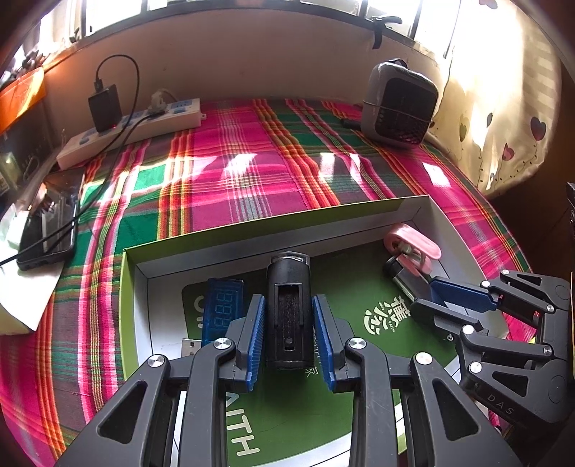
For this image, determine the depth of the spot at (451, 356). Tell me briefly. The camera is 4.7 inches from the spot at (451, 356).
Can you measure the spot at (193, 357) to the spot at (319, 134)? Tell me briefly. It's about 12.1 inches.
closest to cam between the spot at (457, 220) and the spot at (214, 258)? Tell me briefly. Going with the spot at (214, 258).
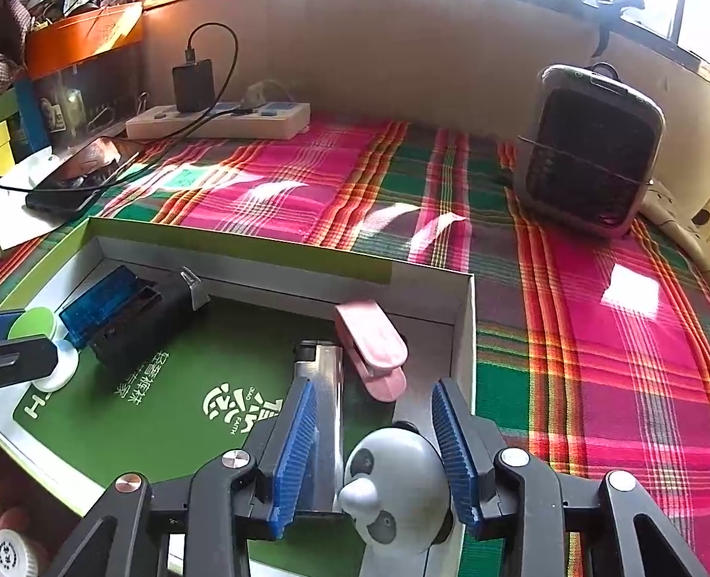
For this image, determine the depth of the spot at (114, 154). Tell me briefly. The camera is 13.1 inches from the spot at (114, 154).
Can you measure the spot at (114, 154) to the spot at (349, 363)? Tell me briefly. It's about 14.6 inches.
closest to cam between the spot at (349, 363) and the spot at (130, 480)? Tell me briefly. Going with the spot at (130, 480).
